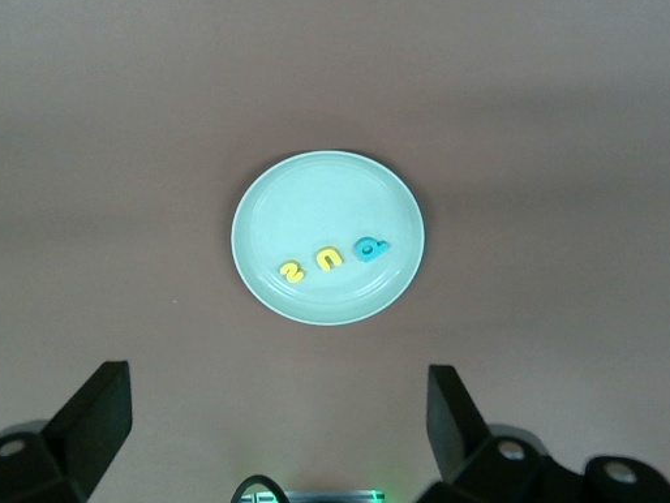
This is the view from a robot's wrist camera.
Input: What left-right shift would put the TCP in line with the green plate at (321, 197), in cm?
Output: Right 1.8 centimetres.
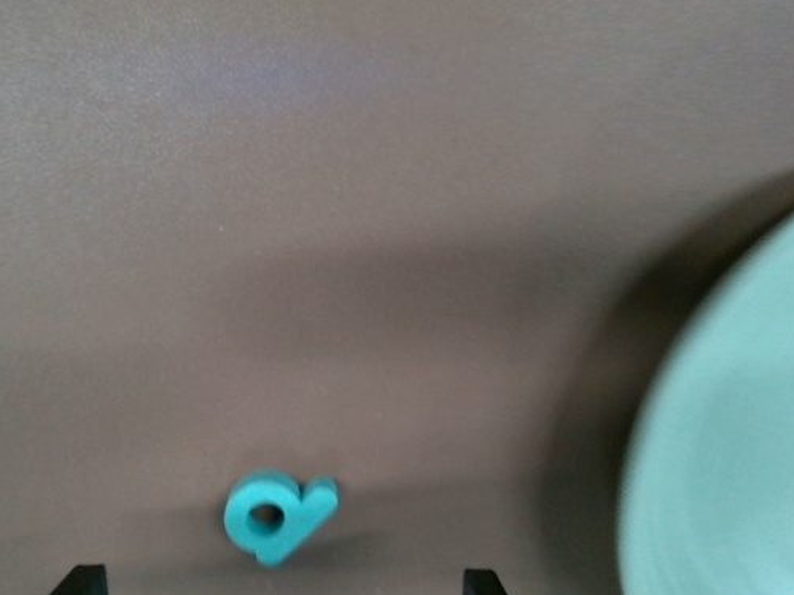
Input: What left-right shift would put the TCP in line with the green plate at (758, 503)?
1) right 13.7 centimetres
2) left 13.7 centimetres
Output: 1
